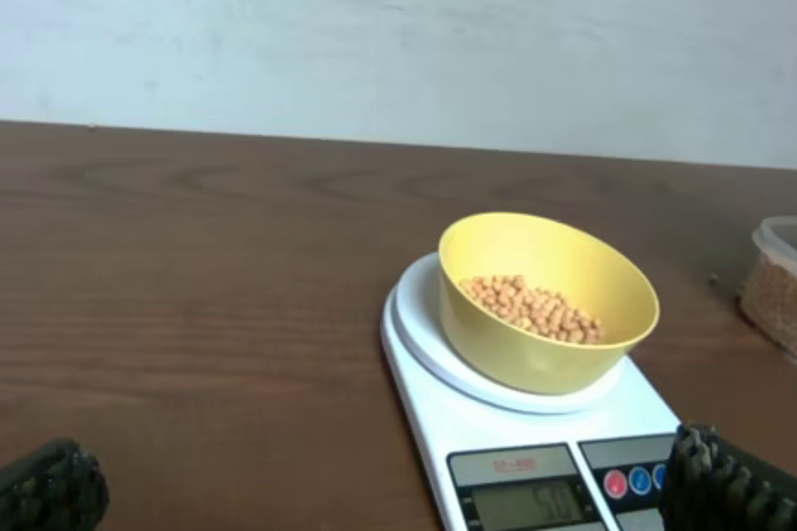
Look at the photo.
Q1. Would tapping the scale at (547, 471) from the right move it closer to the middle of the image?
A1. yes

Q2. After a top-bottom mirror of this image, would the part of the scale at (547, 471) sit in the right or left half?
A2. right

